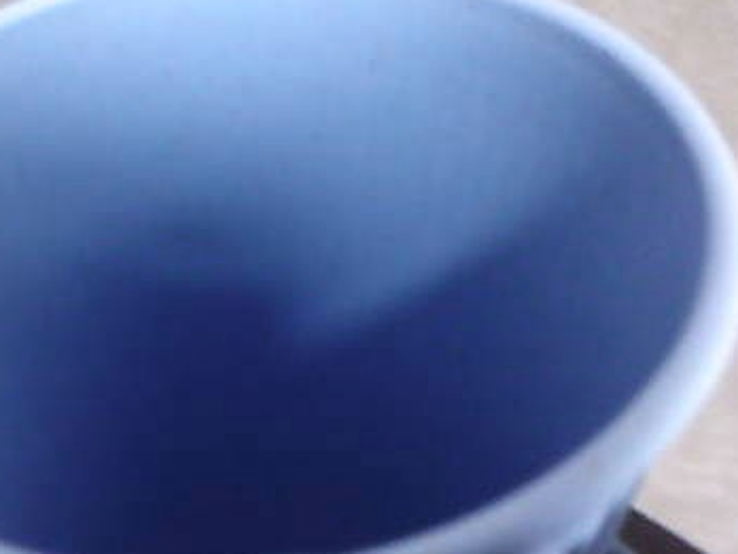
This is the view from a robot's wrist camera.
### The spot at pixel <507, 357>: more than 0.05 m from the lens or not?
Yes.

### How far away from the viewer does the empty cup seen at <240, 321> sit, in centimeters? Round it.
Approx. 13 cm.

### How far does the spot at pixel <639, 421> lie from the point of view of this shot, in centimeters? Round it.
Approx. 6 cm.

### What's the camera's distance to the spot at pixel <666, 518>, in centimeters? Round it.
Approx. 30 cm.

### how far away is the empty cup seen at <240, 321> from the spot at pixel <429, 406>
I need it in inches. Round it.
Approx. 1 in.

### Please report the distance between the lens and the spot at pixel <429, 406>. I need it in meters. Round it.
Approx. 0.13 m.

